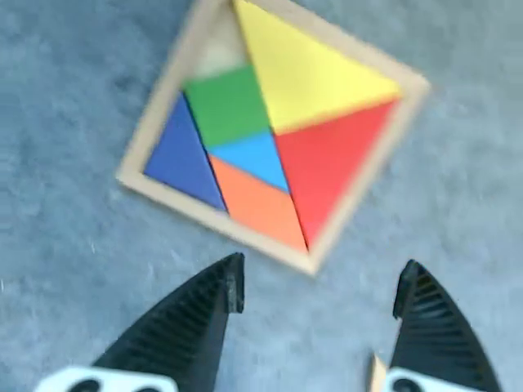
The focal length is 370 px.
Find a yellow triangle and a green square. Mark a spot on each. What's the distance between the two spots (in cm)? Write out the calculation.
Yellow triangle: at (311, 73), depth: about 18.1 cm
Green square: at (225, 106), depth: about 18.4 cm
Difference in the image plane: about 4.6 cm
Depth difference = 18.4 - 18.1 = 0.3 cm
Total distance = sqrt(difference in the image plane^2 + depth difference^2) = sqrt(4.6^2 + 0.3^2) = 4.6 cm
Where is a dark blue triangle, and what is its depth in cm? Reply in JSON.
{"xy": [181, 154], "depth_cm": 19.0}
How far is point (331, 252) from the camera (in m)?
0.212
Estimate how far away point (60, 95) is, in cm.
19.1
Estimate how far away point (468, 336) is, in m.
0.088
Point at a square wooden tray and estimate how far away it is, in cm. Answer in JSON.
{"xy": [355, 196], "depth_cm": 19.6}
